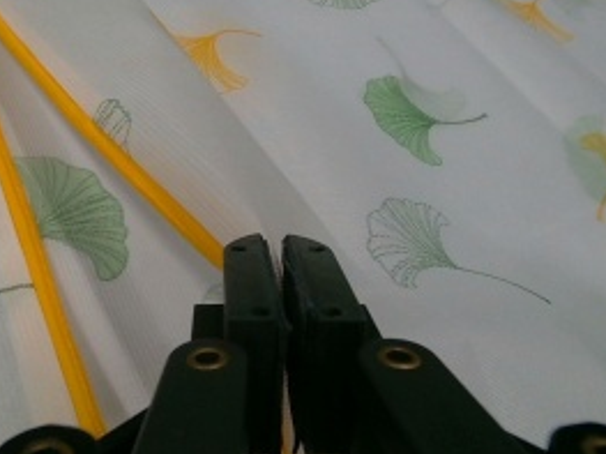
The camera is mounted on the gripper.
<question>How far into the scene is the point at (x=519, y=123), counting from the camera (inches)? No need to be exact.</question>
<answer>10</answer>
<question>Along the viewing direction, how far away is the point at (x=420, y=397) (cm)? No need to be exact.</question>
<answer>6</answer>
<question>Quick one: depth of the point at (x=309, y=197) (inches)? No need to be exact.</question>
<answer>8</answer>
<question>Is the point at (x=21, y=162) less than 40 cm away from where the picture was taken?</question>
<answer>yes</answer>
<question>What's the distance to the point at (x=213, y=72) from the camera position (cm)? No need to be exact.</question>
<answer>22</answer>
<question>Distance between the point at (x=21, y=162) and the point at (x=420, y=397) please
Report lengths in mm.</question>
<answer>153</answer>
